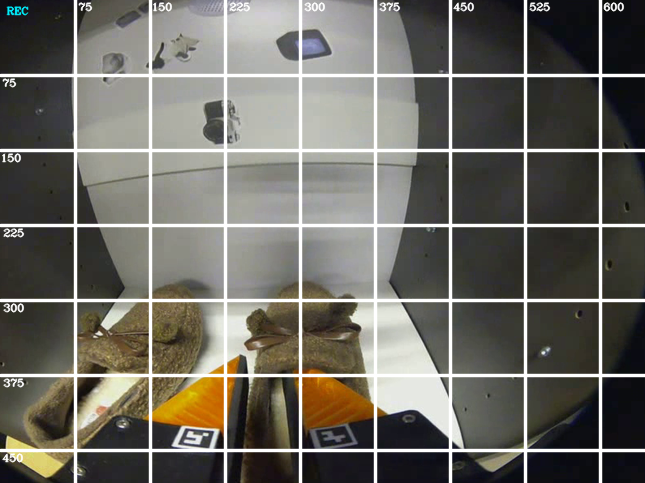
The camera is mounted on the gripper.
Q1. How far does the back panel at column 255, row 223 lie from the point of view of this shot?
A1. 24.1 centimetres.

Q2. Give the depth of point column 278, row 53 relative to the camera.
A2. 17.0 centimetres.

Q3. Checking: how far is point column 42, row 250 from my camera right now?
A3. 12.7 centimetres.

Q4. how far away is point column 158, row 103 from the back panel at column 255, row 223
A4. 15.9 centimetres.

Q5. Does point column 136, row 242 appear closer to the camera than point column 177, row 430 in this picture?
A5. No.

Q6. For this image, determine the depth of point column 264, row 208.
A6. 23.5 centimetres.

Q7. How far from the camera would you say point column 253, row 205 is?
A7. 23.1 centimetres.

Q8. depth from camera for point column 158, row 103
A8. 16.8 centimetres.

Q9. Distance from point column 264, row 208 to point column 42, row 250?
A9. 20.9 centimetres.

